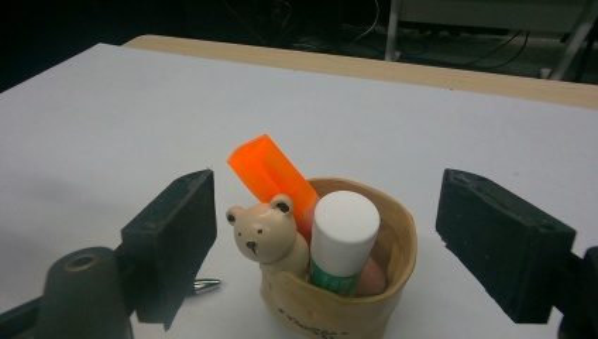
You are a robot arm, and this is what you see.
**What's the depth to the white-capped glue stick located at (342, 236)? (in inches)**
about 4.4 inches

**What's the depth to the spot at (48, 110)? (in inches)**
about 15.7 inches

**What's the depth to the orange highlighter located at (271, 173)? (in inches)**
about 5.3 inches

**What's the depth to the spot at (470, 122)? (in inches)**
about 12.1 inches

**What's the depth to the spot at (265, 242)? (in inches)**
about 4.8 inches

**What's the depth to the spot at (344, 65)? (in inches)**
about 17.7 inches

